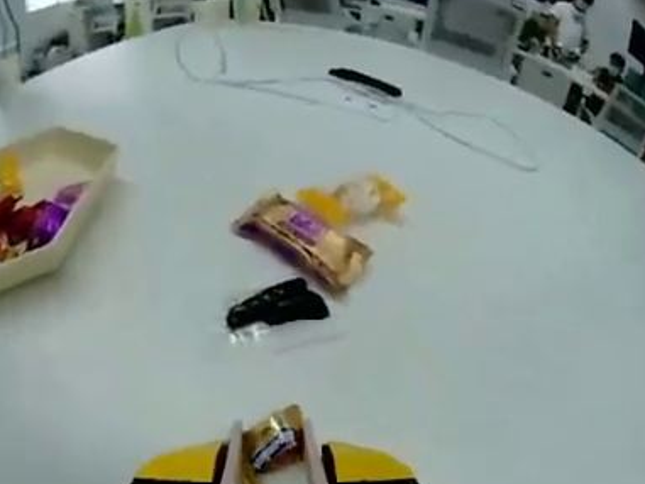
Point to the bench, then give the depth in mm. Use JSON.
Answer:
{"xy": [540, 283], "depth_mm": 237}

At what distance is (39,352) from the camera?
142mm

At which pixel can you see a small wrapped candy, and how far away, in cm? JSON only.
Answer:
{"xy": [271, 445], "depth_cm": 11.8}

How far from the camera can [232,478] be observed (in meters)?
0.072

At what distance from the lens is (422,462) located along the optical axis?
0.137 m

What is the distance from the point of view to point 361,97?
45.4 centimetres

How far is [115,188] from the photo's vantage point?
251mm

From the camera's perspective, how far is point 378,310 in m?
0.198

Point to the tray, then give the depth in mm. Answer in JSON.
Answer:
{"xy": [12, 219], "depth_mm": 181}

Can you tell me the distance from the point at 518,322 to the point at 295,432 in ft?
0.539

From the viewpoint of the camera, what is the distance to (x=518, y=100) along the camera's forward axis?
0.668 metres

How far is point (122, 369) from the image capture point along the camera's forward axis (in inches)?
5.81

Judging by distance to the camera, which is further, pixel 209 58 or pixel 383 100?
pixel 209 58

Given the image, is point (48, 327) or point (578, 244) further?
point (578, 244)

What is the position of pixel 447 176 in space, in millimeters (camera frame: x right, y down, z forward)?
(120, -63, 325)

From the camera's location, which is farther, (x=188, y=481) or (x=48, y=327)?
(x=48, y=327)

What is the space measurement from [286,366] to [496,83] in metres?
0.862

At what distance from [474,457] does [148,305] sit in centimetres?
19.0

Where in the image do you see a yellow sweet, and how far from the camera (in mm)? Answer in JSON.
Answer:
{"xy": [368, 198], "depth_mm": 249}

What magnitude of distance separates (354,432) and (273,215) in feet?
0.440

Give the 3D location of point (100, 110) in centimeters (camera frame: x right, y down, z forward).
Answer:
(-27.2, -17.6, 36.9)

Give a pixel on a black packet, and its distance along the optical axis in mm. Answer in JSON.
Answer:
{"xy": [276, 305], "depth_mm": 181}

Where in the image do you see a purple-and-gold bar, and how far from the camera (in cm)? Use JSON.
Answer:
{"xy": [305, 239], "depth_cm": 20.7}
